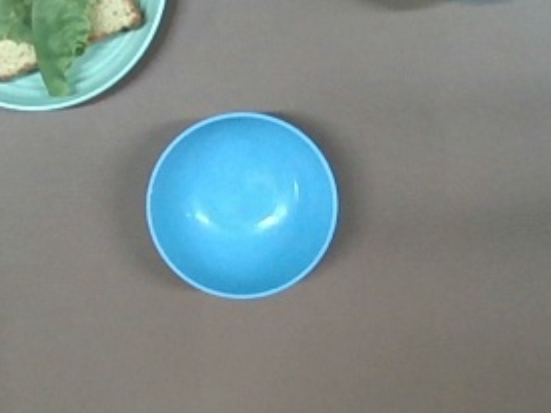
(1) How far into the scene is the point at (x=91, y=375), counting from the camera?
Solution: 25.0 in.
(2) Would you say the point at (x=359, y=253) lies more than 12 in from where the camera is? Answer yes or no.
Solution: Yes.
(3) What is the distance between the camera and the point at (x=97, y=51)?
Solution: 22.6 in.
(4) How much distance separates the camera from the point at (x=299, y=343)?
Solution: 24.9 in.
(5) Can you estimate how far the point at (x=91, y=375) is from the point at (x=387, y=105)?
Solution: 12.7 in.
